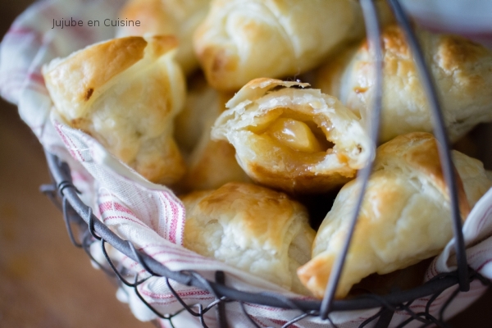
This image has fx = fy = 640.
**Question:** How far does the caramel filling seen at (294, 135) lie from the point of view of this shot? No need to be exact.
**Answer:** 25 centimetres

